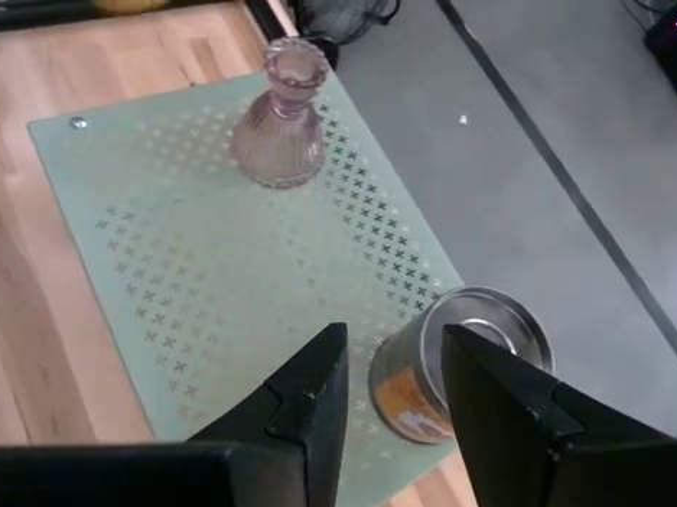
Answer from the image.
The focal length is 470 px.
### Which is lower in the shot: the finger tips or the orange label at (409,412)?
The orange label at (409,412).

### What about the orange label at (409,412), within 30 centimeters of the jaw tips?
Yes.

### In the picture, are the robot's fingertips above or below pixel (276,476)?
Above.

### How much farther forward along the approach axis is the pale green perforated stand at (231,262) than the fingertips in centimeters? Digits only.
19

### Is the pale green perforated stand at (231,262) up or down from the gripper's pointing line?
down

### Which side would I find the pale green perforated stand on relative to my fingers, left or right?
left

